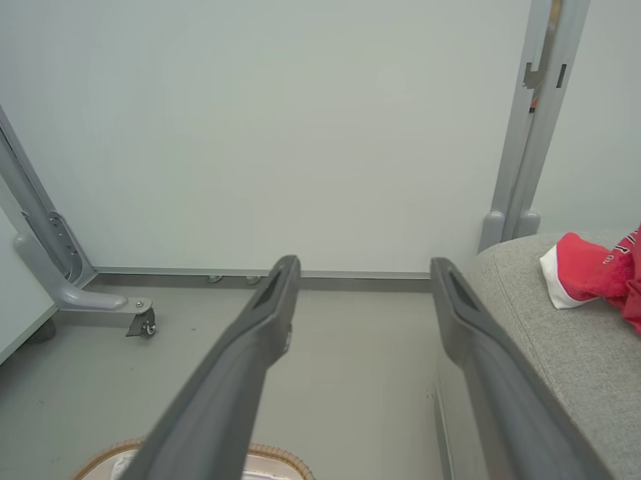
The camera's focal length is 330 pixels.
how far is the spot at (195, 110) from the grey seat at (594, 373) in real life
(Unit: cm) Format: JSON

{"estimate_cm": 65.5}

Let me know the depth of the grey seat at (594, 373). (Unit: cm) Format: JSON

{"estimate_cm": 21.4}

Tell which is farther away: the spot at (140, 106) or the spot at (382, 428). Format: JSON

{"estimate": "spot at (140, 106)"}

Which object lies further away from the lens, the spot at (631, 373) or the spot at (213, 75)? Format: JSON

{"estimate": "spot at (213, 75)"}

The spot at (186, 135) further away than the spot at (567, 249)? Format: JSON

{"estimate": true}

